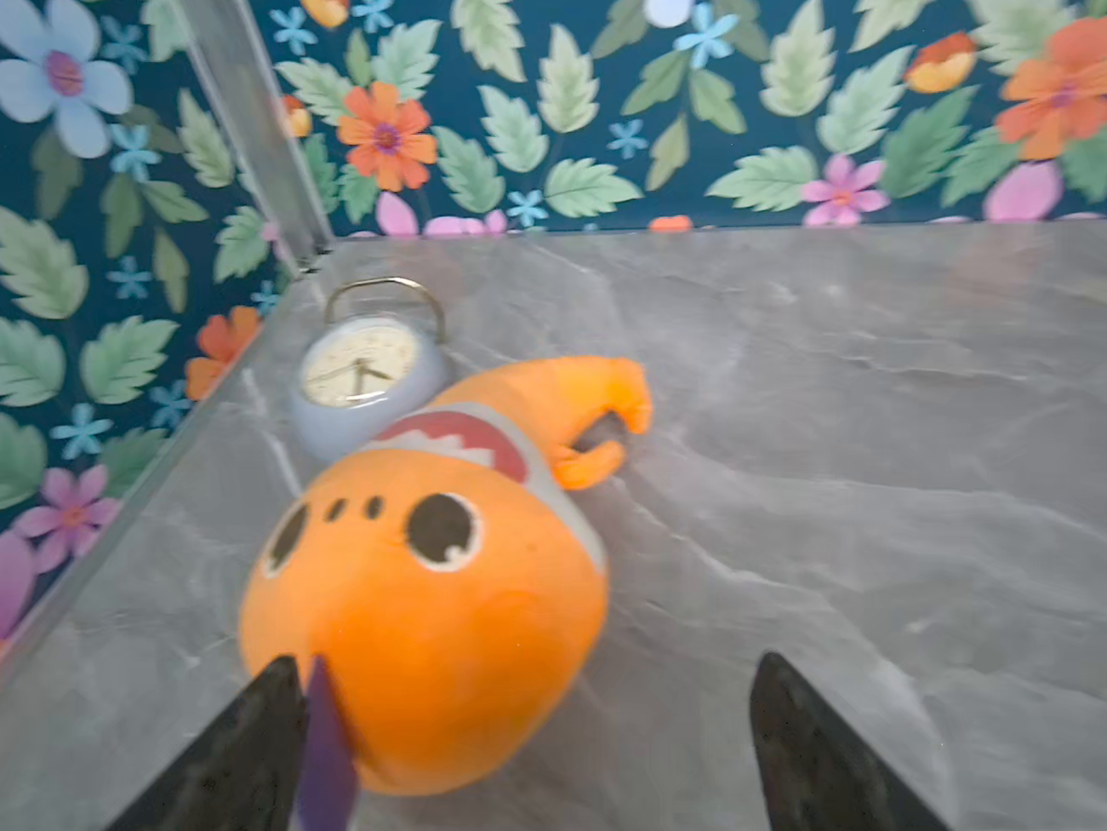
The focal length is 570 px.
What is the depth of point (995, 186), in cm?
43.4
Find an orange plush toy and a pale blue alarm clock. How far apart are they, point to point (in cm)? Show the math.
Orange plush toy: at (430, 583), depth ~ 15.5 cm
Pale blue alarm clock: at (373, 370), depth ~ 31.4 cm
Difference across the image ~ 8.0 cm
Depth difference = 31.4 - 15.5 = 15.9 cm
Distance = sqrt(difference across the image**2 + depth difference**2) = sqrt(8.0**2 + 15.9**2) = 17.8 cm
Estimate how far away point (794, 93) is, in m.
0.421
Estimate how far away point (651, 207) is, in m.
0.491
